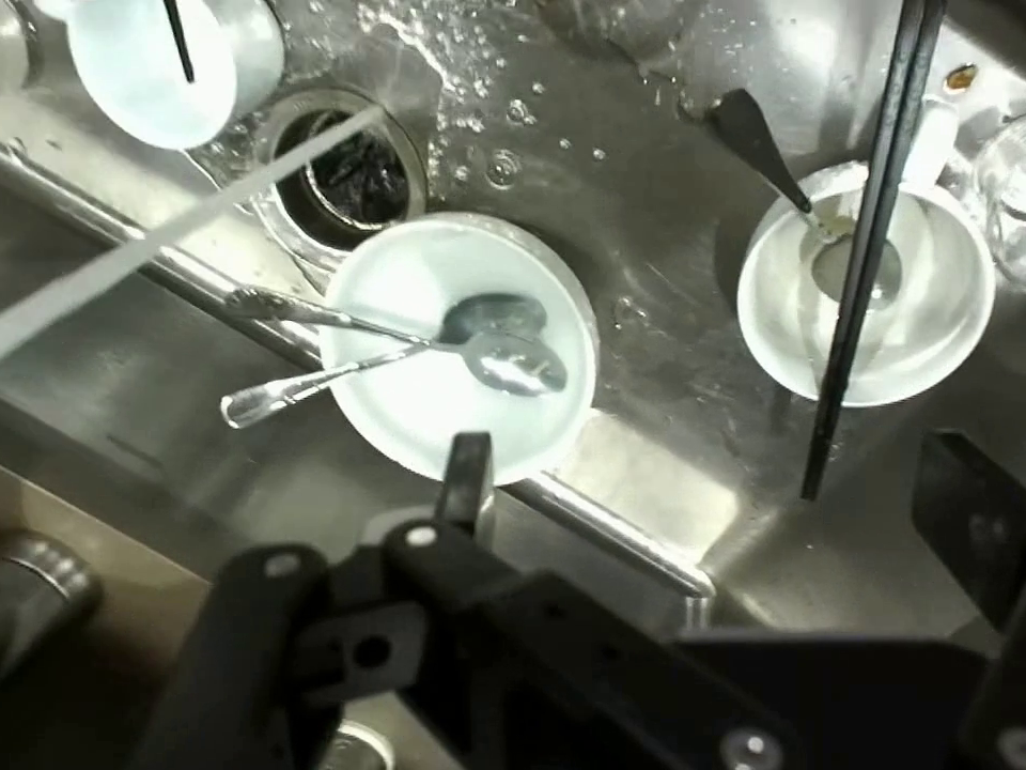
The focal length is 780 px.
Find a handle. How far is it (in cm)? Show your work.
Position in the image: (251, 404)
Edges: (222, 416), (427, 347)
Apparent size = sqrt((427 - 222)^2 + (416 - 347)^2) = 216 px
Actual size ≈ 12.2 cm
Depth = focal length * actual size / apparent size = 780 * 12.2 / 216 = 44.1 cm
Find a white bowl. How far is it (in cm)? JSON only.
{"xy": [170, 110], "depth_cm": 40.5}
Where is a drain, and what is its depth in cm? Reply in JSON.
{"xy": [356, 194], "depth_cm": 49.8}
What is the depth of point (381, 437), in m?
0.48
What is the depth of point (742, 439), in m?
0.50
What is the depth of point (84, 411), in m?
0.45
